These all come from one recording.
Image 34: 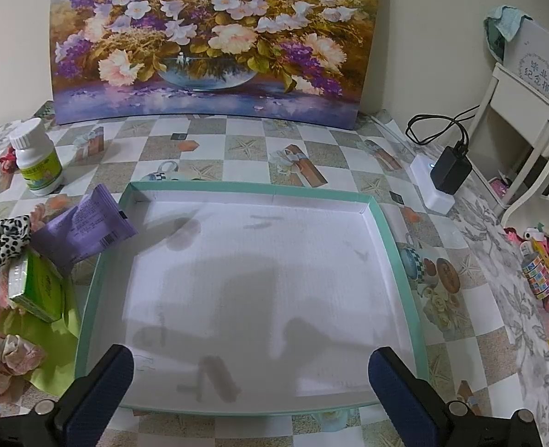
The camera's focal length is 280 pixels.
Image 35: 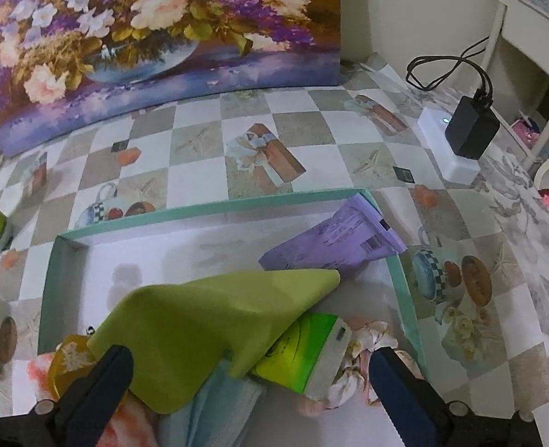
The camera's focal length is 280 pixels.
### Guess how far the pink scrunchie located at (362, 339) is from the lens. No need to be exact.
17 centimetres.

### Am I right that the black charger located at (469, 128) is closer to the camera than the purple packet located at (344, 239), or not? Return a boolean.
False

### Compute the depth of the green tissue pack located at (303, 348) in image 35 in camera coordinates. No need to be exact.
14 centimetres.

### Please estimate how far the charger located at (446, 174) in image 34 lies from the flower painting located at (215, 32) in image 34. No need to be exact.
43 centimetres.

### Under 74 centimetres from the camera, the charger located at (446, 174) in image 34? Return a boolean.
True

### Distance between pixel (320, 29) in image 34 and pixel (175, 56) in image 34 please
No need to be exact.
25 centimetres.

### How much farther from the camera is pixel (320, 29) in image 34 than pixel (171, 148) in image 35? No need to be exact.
10 centimetres.

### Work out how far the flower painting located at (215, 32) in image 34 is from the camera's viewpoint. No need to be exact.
39 centimetres.

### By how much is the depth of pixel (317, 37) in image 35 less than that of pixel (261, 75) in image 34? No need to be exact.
11 centimetres.

